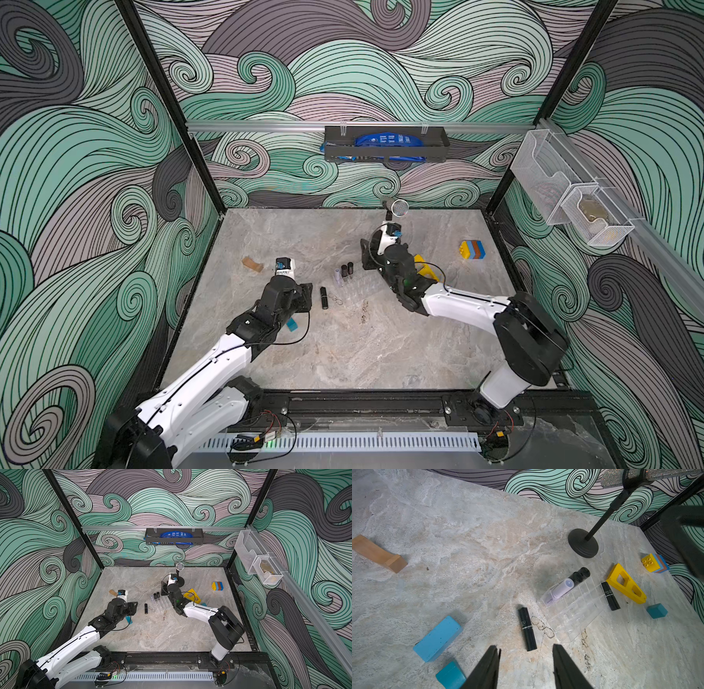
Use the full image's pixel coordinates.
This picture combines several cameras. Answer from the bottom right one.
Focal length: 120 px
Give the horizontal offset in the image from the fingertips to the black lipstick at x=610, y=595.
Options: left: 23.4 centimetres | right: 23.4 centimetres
right: 23.4 centimetres

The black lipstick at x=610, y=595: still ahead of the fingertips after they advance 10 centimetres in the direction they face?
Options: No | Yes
Yes

